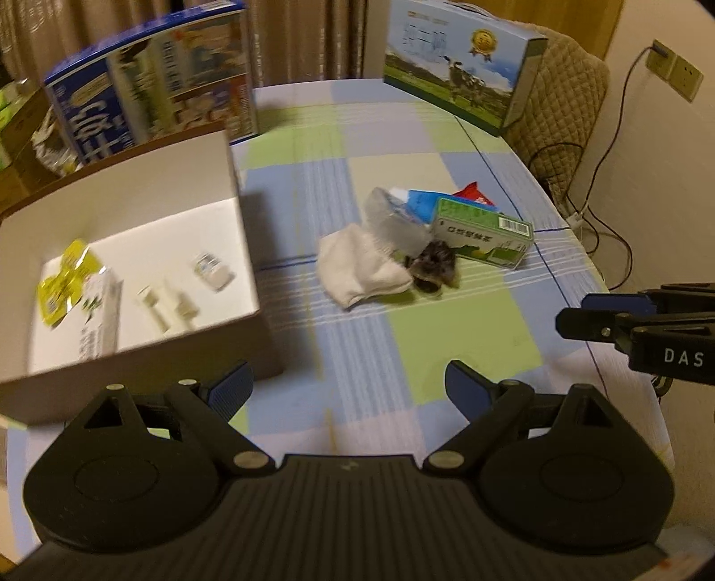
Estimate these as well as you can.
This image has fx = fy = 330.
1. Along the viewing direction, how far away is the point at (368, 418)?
27.5 centimetres or so.
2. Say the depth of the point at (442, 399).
28.5 centimetres from the camera.
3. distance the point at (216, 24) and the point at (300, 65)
It comes to 123.6 centimetres.
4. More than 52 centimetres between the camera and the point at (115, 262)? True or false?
false
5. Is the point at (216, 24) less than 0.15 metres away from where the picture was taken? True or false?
false
